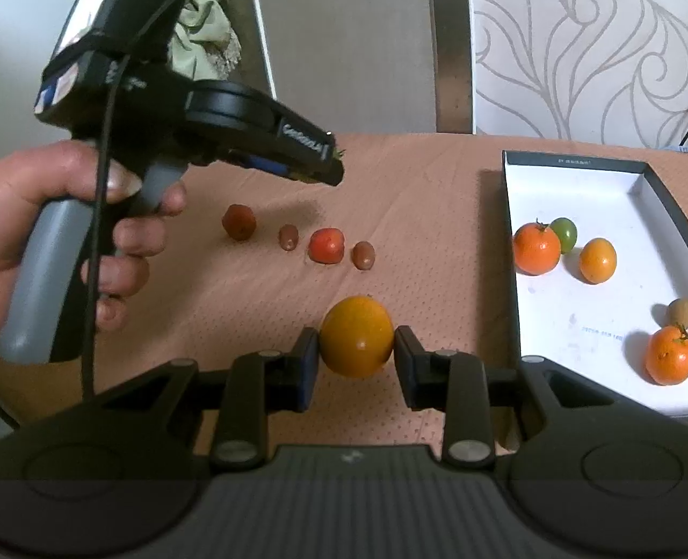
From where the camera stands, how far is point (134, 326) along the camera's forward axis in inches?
12.00

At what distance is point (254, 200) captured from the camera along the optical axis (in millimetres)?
442

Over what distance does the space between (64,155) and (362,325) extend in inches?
5.10

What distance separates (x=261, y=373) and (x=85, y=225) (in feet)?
0.368

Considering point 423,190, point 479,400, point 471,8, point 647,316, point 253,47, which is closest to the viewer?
point 479,400

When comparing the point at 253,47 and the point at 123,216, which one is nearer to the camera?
the point at 123,216

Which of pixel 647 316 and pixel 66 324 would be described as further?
pixel 647 316

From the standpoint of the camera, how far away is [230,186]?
0.480 metres

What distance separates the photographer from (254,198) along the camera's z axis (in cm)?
44.5

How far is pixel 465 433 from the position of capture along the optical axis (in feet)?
0.209

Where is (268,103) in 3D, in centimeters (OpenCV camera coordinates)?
(-3.2, -7.2, 15.2)

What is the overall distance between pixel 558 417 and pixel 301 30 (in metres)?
0.639

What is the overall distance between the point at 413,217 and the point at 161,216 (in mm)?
252

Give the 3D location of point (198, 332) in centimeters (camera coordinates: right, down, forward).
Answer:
(-11.3, 4.2, 29.5)

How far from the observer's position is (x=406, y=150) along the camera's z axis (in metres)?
0.494

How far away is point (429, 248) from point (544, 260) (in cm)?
10.1

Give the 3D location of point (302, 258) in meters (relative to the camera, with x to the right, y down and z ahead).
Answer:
(-0.037, -0.018, 0.349)

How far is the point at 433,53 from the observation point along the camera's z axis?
1.645 ft

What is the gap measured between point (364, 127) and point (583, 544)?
25.59 inches

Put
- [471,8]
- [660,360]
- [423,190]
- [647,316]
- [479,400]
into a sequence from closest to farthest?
[479,400], [660,360], [647,316], [423,190], [471,8]

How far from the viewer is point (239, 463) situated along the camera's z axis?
5.7 cm

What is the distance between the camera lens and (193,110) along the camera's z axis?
140mm

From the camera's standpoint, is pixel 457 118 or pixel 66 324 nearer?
pixel 66 324
